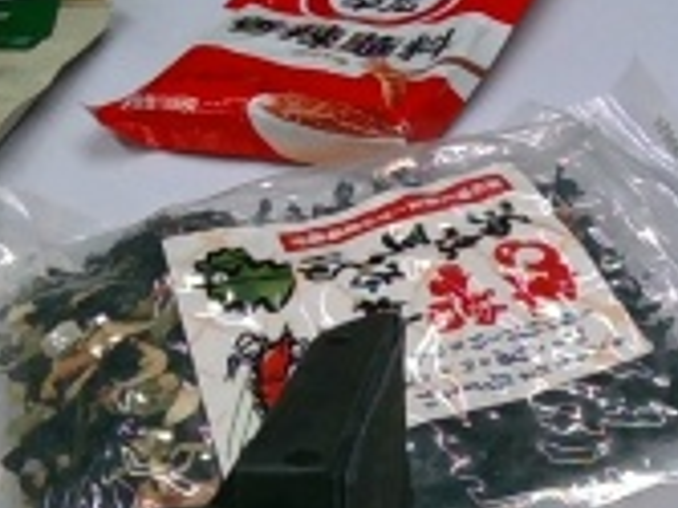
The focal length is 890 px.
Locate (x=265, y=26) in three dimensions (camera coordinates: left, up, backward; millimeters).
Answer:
(31, 106, -439)

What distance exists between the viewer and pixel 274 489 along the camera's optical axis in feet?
0.24

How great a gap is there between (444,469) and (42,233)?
0.18m

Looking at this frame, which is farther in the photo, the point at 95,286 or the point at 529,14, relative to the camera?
the point at 529,14

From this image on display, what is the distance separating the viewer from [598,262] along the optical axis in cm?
26.6

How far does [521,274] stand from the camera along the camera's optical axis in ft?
0.87

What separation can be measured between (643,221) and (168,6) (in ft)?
1.00

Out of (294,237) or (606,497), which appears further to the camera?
(294,237)

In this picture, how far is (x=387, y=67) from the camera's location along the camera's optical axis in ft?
1.28

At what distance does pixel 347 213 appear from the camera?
0.992ft

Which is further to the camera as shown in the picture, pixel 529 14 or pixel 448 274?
pixel 529 14

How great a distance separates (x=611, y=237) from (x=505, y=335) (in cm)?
5.6

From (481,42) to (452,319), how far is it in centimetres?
18.3

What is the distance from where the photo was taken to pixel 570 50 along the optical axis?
16.05 inches

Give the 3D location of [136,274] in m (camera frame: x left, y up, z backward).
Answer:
(0.059, -0.007, -0.284)

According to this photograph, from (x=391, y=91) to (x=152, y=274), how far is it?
13.6cm

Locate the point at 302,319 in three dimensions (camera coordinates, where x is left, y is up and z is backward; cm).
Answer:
(0.9, -1.9, -25.8)

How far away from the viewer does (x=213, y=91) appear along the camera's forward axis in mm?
378

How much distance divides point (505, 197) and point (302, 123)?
9.7 cm

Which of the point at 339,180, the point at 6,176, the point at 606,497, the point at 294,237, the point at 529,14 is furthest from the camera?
the point at 529,14

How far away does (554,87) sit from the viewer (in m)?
0.39

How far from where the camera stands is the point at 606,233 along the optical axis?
0.905 feet

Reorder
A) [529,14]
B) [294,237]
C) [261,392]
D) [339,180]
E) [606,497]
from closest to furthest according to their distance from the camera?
[606,497] → [261,392] → [294,237] → [339,180] → [529,14]
